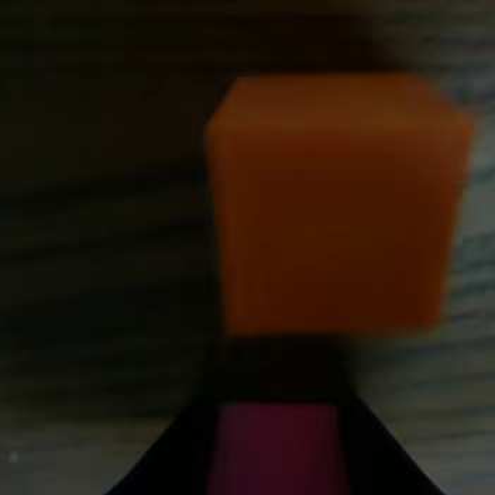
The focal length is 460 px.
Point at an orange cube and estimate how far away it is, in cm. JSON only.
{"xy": [340, 147], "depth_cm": 4.6}
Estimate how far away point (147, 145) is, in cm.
7.1
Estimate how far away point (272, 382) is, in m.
0.094
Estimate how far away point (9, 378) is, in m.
0.095
